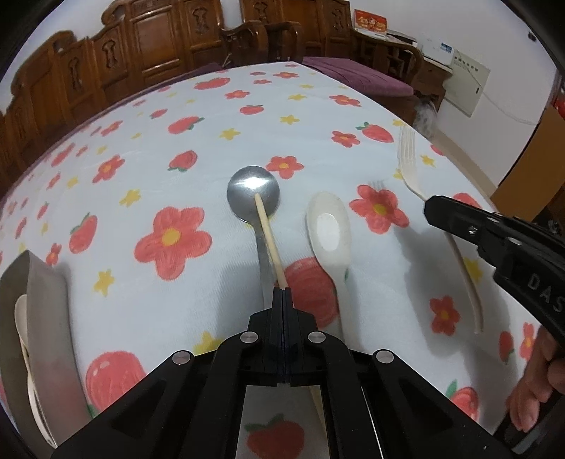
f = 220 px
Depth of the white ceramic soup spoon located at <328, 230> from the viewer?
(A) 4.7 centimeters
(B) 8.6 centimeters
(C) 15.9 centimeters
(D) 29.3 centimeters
C
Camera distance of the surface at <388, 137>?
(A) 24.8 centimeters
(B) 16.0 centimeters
A
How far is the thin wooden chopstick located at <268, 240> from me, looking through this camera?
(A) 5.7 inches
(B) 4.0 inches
A
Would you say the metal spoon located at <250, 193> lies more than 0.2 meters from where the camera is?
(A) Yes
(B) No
B
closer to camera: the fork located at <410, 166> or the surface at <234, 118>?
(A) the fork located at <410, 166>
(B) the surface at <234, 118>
A
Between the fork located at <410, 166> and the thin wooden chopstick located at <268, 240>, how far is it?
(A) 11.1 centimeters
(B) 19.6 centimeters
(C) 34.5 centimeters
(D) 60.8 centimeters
A
